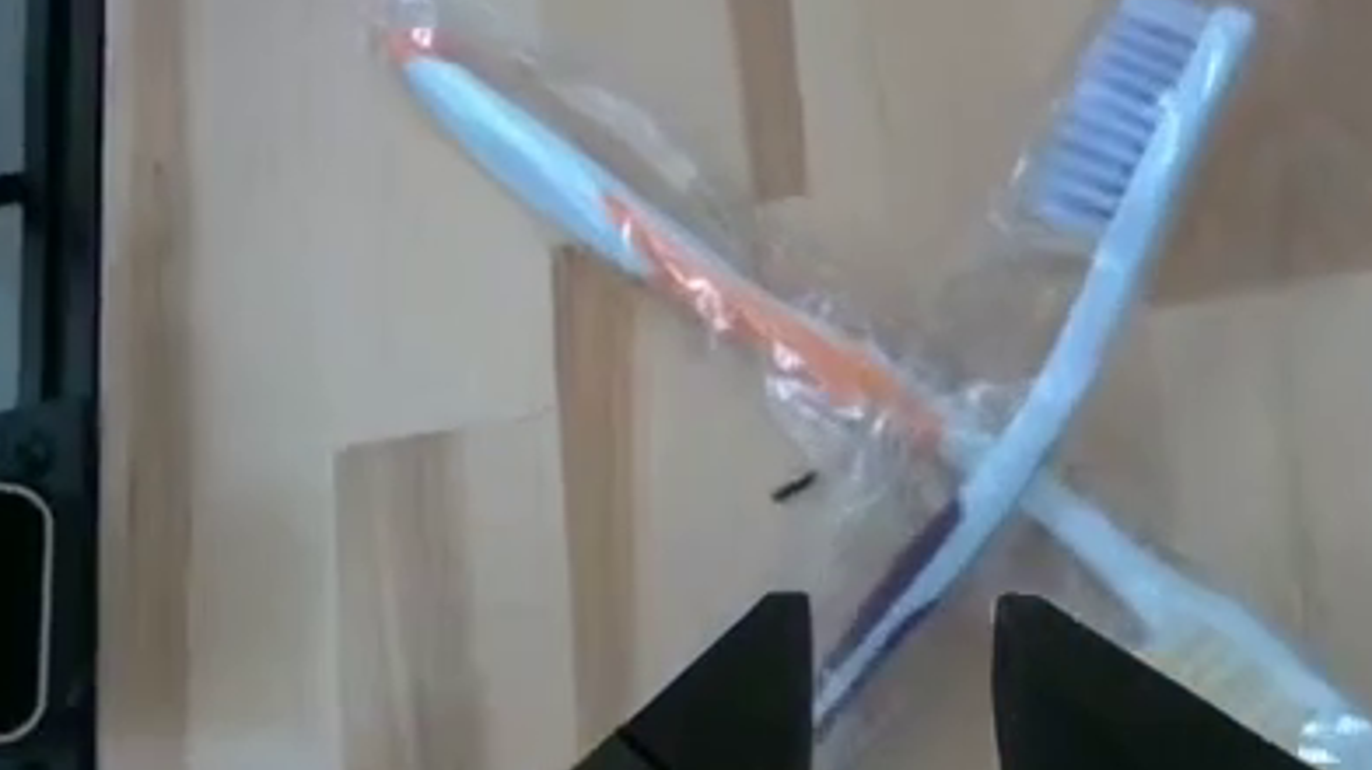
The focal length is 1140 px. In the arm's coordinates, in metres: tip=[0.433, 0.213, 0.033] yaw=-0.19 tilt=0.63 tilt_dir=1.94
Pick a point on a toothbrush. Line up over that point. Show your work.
Toothbrush: pixel (1209, 645)
Spot straight below the gripper: (994, 639)
Gap right in the image ~ 0.026 m
Gap up in the image ~ 0.000 m
Image right, in the arm's axes = (cos(yaw), sin(yaw)) = (cos(-0.19), sin(-0.19)) = (0.982, -0.189)
Image up, in the arm's axes = (-sin(yaw), cos(yaw)) = (0.189, 0.982)
Move = gap right * image right + gap up * image up = 0.026 * (0.982, -0.189) + 0.000 * (0.189, 0.982) = (0.026, -0.005) m
Target = tip + move = (0.433, 0.213) + (0.026, -0.005) = (0.459, 0.208) m
Distance to move = sqrt(0.026**2 + (-0.005)**2) = 0.026 m
Lined up already (within 0.02 m)? 0.026 >= 0.02, so no
